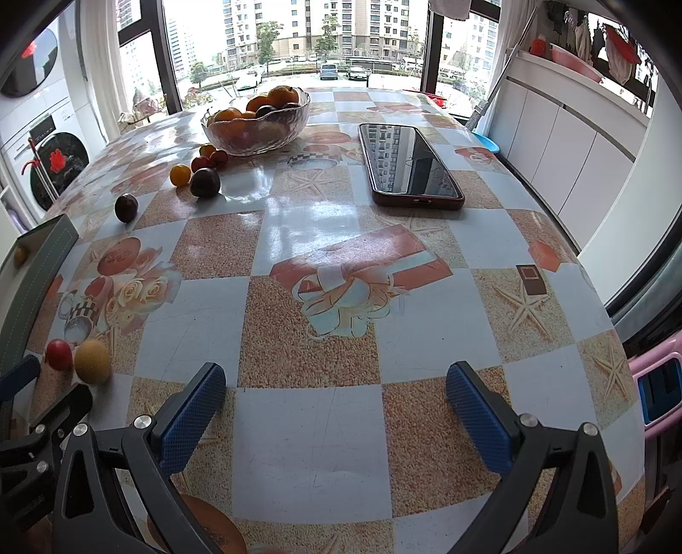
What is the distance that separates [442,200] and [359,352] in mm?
133

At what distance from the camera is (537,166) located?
102.4 centimetres

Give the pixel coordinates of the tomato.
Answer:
(59,353)

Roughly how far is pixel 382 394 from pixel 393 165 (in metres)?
0.19

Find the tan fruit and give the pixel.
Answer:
[91,362]

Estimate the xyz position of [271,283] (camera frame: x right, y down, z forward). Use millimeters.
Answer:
(-35, -5, 144)

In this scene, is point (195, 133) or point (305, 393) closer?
point (305, 393)

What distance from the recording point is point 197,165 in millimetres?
216

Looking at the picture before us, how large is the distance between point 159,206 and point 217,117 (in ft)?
0.35

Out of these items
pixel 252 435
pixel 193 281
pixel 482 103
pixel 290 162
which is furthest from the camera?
pixel 482 103

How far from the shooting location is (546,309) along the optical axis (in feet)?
0.42

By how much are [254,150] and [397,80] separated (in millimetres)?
3074

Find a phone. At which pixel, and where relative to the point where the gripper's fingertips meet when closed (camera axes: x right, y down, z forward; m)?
(408, 166), offset (0.065, -0.146, 0.076)

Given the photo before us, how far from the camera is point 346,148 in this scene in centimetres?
24.3

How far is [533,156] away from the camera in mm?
1032

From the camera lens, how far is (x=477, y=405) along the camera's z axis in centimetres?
7.8

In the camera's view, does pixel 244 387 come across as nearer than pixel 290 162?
Yes

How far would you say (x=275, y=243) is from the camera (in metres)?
0.16

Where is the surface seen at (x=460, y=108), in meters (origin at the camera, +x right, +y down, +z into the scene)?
(0.969, -1.399, 1.468)

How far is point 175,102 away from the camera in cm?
118.3
